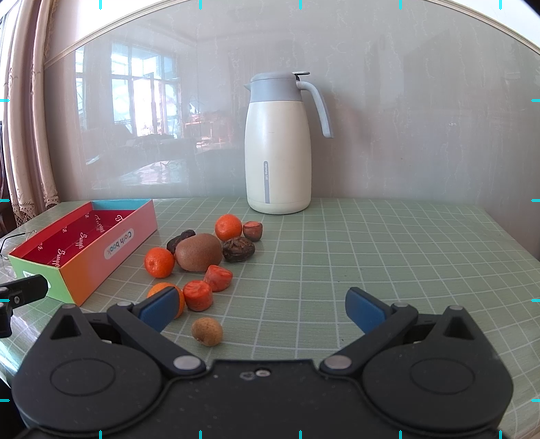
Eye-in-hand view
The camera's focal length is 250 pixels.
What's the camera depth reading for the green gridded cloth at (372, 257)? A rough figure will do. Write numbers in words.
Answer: Three hundred twenty-three millimetres.
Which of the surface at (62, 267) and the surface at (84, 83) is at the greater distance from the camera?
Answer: The surface at (84, 83).
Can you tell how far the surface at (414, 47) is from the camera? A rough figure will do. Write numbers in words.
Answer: Four hundred six millimetres.
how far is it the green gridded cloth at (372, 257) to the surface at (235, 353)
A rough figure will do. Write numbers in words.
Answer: Two hundred twenty-one millimetres.
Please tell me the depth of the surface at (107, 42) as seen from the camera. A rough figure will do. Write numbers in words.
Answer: Four hundred eighty-eight millimetres.
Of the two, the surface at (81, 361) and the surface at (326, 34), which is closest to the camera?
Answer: The surface at (81, 361).
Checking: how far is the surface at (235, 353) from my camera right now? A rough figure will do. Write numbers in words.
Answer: One hundred ninety-one millimetres.
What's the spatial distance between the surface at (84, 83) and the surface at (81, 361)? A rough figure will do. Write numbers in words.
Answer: Eight hundred forty-six millimetres.
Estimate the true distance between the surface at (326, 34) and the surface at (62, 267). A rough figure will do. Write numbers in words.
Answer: Six hundred nine millimetres.
